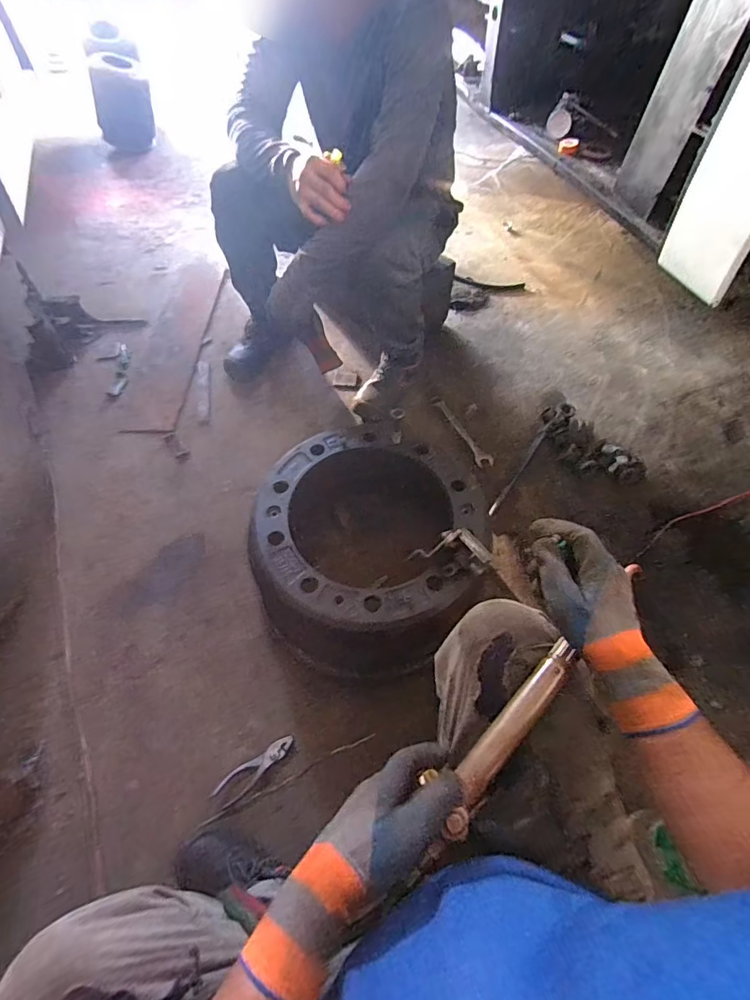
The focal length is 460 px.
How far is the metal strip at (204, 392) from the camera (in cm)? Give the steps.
Edges: (202, 360), (204, 425)
Real size across the line of sight ≈ 18.5 cm
Size in pixels = √((204 - 202)² + (425 - 360)²) = 65 px
Depth = focal length · real size / size in pixels = 460 · 18.5 / 65 = 130.9 cm
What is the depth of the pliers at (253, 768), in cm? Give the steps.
Edges: (221, 808), (294, 737)
Real size across the line of sight ≈ 18.0 cm
Size in pixels = √((294 - 221)² + (808 - 737)²) = 102 px
Depth = focal length · real size / size in pixels = 460 · 18.0 / 102 = 81.2 cm
